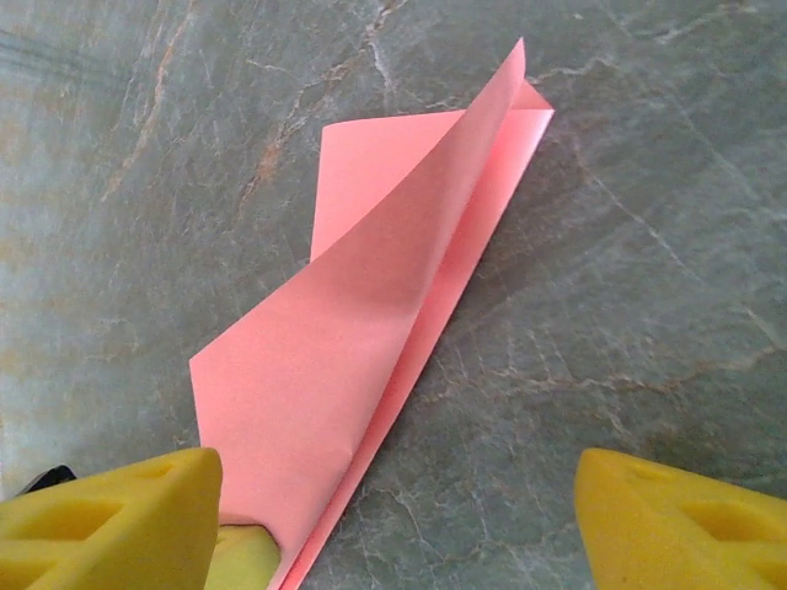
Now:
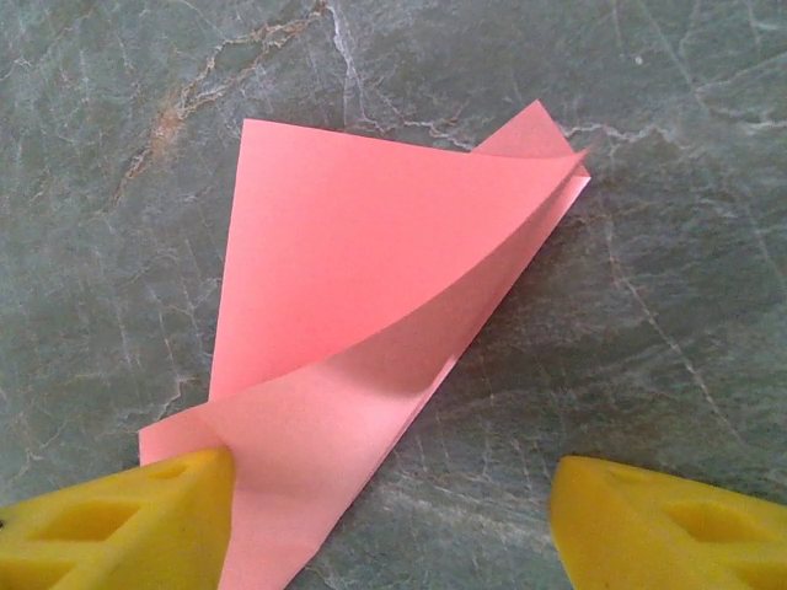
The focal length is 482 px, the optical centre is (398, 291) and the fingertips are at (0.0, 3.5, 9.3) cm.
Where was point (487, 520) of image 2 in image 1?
[517, 408]
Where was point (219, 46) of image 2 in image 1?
[301, 90]
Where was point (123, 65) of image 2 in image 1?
[241, 122]
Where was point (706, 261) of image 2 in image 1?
[650, 145]
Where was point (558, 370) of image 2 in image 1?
[555, 262]
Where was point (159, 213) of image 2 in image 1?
[265, 220]
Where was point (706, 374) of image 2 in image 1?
[667, 235]
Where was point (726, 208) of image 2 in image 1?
[657, 102]
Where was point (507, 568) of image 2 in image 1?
[537, 449]
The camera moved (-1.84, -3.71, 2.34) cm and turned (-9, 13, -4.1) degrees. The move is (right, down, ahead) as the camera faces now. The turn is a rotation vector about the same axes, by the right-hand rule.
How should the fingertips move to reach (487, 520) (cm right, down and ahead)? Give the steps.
Match in image 1: (517, 408)
Lens distortion: small
Without the rotation = (517, 408) rotated by (9, -13, 4.1) degrees = (398, 332)
Disparity in y = 332 - 520 = -188 px
Pixels from centre = 332 - 291 = 41 px
Depth = (focal length * move down - pixels from centre * move ahead) / disparity = (482 * (-3.71) - 41 * 2.34) / (-188) = (-1788.22 - 95.94) / (-188) = -1884.16 / (-188) = 10.0 cm
Right of the camera = (x - centre x) * depth / focal length = (487 - 398) * 10.0 / 482 = 1.8 cm
Down from the camera = (y - centre y) * depth / focal length = (520 - 291) * 10.0 / 482 = 4.8 cm
From the fingertips = (right, down, depth) - fingertips = (1.8, 4.8, 10.0) - (0.0, 3.5, 9.3) = (1.8, 1.3, 0.7) cm
Between the fingers? maybe
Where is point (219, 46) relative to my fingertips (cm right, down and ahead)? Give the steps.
Match in image 1: (301, 90)
Lens distortion: small
Without the rotation = (301, 90) rotated by (9, -13, 4.1) degrees = (185, -39)
Disparity in y = -39 - 46 = -85 px
Pixels from centre = -39 - 291 = -330 px
Depth = (focal length * move down - pixels from centre * move ahead) / disparity = (482 * (-3.71) - (-330) * 2.34) / (-85) = (-1788.22 - (-772.2)) / (-85) = -1016.02 / (-85) = 12.0 cm
Right of the camera = (x - centre x) * depth / focal length = (219 - 398) * 12.0 / 482 = -4.5 cm
Down from the camera = (y - centre y) * depth / focal length = (46 - 291) * 12.0 / 482 = -6.1 cm
From the fingertips = (right, down, depth) - fingertips = (-4.5, -6.1, 12.0) - (0.0, 3.5, 9.3) = (-4.5, -9.6, 2.7) cm
Between the fingers? no
